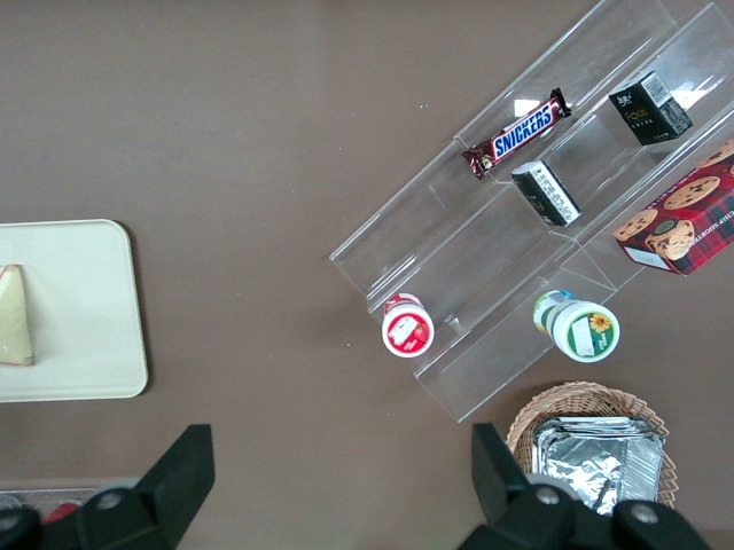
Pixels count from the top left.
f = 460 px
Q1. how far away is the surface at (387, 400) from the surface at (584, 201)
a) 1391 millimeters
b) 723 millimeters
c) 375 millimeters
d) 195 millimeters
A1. c)

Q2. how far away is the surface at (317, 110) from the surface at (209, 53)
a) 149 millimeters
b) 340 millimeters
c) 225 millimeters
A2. a)

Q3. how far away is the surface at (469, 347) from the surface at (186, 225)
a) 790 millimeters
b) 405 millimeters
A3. b)

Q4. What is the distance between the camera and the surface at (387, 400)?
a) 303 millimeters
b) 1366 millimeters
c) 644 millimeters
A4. c)

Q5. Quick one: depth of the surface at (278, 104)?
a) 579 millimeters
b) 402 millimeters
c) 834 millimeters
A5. a)

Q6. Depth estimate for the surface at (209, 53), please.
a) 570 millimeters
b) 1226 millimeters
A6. a)

